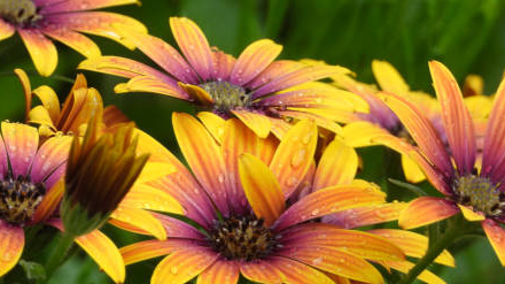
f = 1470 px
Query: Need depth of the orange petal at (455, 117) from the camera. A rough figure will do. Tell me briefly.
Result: About 354 mm from the camera.
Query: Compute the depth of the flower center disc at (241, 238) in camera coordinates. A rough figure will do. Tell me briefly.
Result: 340 mm from the camera.
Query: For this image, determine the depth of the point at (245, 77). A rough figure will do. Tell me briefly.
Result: 384 mm.
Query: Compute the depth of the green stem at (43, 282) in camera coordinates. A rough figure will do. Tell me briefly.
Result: Close to 320 mm.
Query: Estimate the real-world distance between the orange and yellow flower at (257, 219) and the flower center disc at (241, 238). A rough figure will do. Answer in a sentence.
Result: That's roughly 7 mm.
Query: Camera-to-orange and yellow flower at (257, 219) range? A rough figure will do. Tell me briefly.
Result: Looks like 344 mm.
